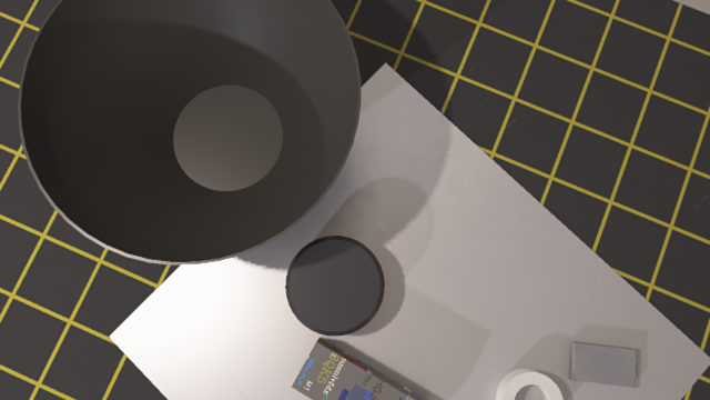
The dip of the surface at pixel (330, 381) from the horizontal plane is 0 deg.
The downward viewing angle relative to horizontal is 81 deg.
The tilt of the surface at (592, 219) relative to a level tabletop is 0 deg.
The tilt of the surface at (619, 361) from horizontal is 0 deg.
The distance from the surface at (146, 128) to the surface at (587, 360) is 17 inches.
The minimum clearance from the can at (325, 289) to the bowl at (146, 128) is 2 inches.
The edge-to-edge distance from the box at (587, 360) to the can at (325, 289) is 7 inches.
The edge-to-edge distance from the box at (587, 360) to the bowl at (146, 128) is 10 inches.
